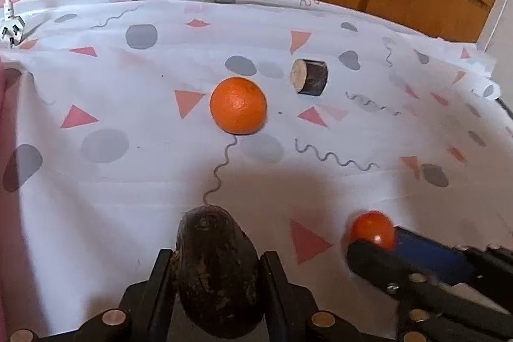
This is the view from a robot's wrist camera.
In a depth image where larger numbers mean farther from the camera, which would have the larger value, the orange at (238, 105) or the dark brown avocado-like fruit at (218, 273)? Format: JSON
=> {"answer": "the orange"}
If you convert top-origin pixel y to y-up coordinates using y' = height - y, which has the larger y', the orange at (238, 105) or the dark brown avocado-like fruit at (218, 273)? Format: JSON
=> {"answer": "the orange"}
